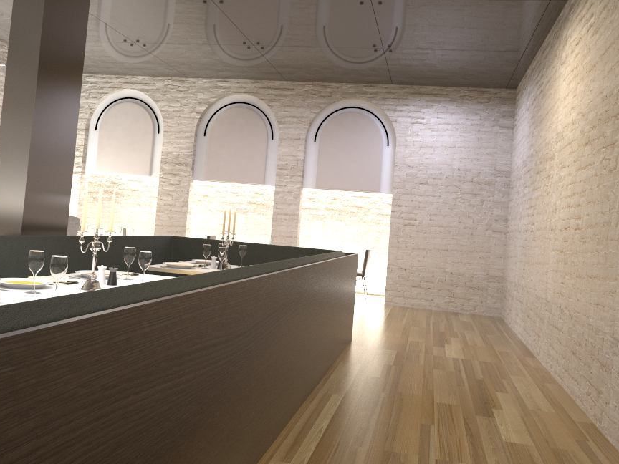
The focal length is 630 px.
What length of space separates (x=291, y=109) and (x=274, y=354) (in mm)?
8446

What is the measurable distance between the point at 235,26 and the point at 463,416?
19.6 ft

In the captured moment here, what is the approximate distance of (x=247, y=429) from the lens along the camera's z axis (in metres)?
3.09

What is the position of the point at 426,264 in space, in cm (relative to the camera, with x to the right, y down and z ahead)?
(201, 55, 1098)

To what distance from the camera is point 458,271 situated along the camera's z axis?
10880 mm

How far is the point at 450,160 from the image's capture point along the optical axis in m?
10.9

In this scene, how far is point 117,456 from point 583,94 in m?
5.24

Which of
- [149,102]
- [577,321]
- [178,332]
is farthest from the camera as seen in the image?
[149,102]

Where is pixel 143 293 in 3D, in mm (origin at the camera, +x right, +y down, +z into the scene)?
(-557, 207, 2136)

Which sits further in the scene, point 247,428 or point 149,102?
point 149,102

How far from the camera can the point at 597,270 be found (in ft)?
15.8

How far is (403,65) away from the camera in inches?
384

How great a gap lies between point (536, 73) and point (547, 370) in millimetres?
4119

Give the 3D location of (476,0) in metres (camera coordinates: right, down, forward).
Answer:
(1.82, -2.53, 6.84)

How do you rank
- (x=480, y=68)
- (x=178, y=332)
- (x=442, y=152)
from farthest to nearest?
1. (x=442, y=152)
2. (x=480, y=68)
3. (x=178, y=332)

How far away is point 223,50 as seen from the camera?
9692 millimetres

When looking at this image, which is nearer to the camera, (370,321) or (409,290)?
(370,321)

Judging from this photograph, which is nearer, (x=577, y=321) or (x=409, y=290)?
(x=577, y=321)

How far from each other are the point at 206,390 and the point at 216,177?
377 inches

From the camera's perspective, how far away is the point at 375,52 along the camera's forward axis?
9170 millimetres

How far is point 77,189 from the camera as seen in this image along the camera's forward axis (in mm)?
12227

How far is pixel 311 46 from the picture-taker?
9125 mm

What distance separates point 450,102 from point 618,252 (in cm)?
702
